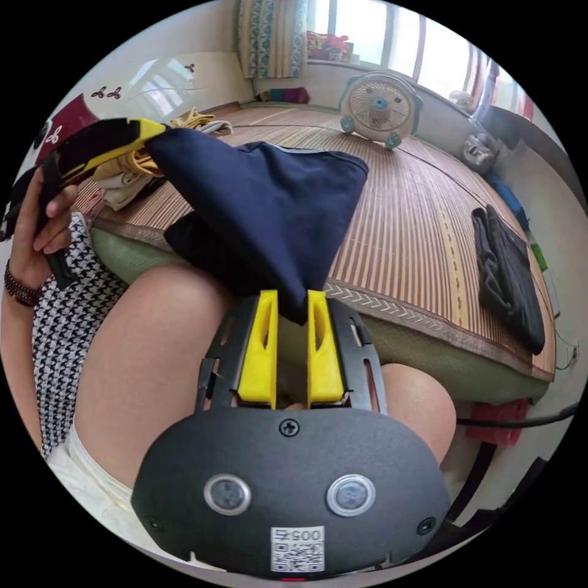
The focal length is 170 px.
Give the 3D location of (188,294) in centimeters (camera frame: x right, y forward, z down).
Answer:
(-10.4, 14.7, -0.3)

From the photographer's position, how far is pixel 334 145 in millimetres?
424

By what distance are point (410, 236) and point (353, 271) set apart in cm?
15.6

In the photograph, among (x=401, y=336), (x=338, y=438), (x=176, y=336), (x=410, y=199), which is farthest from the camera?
(x=410, y=199)

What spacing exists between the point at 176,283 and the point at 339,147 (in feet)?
1.958

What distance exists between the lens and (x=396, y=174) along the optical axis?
0.369 meters

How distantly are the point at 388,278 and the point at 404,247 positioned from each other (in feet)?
0.265

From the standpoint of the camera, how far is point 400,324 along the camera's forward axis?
0.209 metres

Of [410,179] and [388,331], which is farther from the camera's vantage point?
[410,179]

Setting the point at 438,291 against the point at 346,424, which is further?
the point at 438,291

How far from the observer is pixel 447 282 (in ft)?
0.774

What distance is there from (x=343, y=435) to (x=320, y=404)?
0.019 metres

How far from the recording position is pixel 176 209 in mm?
286

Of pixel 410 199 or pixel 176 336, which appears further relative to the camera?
pixel 410 199

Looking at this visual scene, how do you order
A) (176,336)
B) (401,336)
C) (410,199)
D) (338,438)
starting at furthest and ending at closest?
(410,199)
(401,336)
(176,336)
(338,438)

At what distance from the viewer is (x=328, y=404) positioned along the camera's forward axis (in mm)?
61

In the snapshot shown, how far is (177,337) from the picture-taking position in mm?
128

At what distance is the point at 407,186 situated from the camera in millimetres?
345

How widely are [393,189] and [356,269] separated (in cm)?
28.6

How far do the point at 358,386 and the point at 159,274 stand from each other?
0.653 feet

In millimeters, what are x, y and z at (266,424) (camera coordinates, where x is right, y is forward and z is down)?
(-10, 46, 41)

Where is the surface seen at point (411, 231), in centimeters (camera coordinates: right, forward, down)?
(22.3, 27.5, -12.9)

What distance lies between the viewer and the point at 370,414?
4.8 centimetres
